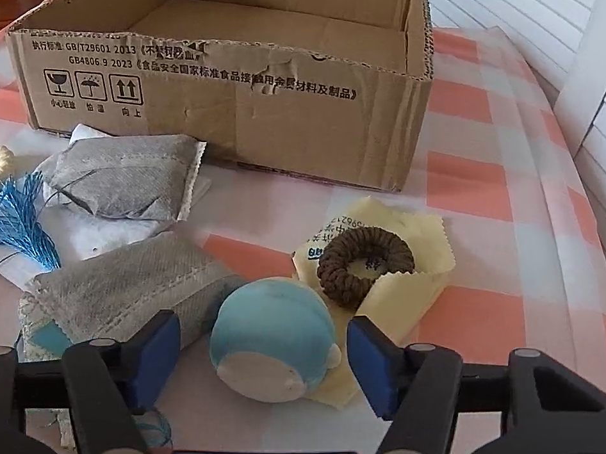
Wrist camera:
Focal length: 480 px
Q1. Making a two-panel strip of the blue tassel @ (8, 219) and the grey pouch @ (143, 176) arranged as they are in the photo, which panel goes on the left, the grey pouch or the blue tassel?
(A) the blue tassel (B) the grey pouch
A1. A

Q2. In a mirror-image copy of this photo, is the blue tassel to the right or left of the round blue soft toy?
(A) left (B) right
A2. B

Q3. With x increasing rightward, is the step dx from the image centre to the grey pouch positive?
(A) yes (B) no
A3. B

